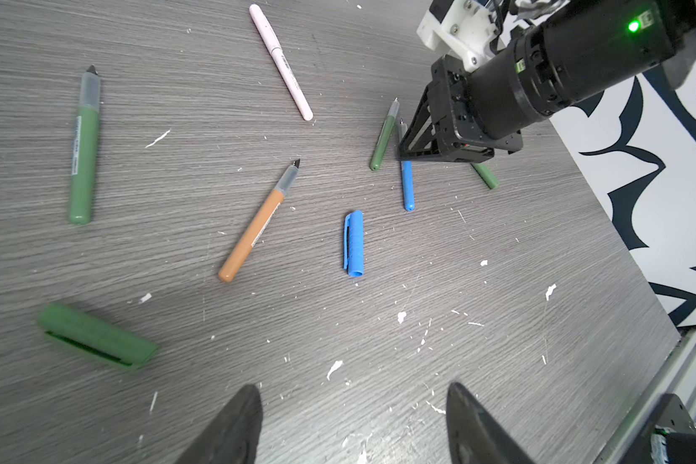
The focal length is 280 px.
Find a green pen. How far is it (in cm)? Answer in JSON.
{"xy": [86, 140], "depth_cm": 18.6}
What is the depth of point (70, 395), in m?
0.148
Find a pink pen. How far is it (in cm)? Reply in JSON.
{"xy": [270, 40], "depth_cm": 29.9}
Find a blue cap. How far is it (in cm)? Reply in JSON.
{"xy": [354, 228], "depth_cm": 25.4}
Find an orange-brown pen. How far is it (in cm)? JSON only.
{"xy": [243, 248], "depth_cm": 20.6}
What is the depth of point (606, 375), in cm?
34.5
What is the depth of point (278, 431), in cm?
18.1
